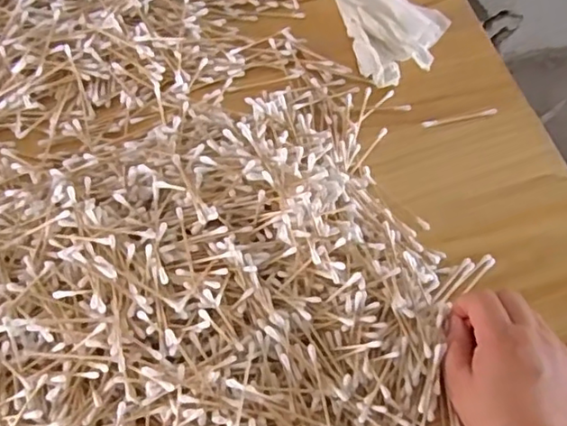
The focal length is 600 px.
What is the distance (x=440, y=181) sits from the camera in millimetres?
544

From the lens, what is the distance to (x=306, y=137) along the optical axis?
1.751 feet

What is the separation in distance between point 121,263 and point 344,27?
1.106 feet

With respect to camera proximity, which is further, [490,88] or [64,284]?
[490,88]

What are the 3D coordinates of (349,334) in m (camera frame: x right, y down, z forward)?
(0.050, 0.092, 0.454)

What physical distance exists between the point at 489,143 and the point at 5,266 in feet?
1.416

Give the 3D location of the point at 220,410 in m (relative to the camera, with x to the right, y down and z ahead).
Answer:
(-0.044, 0.139, 0.415)

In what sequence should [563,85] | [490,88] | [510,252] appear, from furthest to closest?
[563,85] → [490,88] → [510,252]

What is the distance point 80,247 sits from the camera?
437 mm

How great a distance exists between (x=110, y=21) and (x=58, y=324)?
0.307 metres

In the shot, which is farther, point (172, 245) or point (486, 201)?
point (486, 201)

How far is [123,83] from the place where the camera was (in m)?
0.569

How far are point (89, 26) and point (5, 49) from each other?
0.082 m

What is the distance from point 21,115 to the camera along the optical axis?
0.551 meters

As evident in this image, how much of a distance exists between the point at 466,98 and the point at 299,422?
13.47 inches

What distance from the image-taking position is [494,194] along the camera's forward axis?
0.542 meters

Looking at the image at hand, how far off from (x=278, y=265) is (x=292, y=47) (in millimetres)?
244

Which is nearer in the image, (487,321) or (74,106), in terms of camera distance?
(487,321)

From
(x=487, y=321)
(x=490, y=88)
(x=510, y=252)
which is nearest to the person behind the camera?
(x=487, y=321)

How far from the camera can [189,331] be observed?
44.1 cm

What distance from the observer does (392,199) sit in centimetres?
53.3

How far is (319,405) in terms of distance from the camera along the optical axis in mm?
432

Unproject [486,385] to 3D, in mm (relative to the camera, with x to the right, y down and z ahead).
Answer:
(139, 118, 412)
